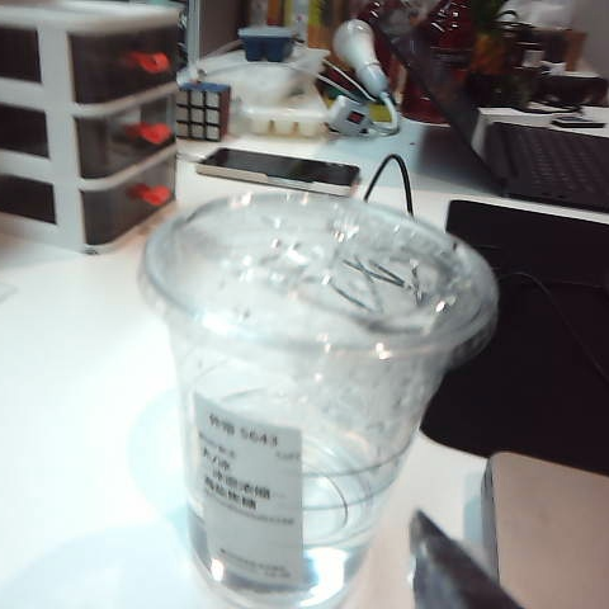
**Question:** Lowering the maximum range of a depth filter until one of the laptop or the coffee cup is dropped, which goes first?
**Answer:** The laptop.

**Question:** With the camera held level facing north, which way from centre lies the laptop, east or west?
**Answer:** East.

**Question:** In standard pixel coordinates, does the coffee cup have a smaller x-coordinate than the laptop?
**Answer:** Yes.

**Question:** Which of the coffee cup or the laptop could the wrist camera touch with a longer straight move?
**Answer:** The laptop.

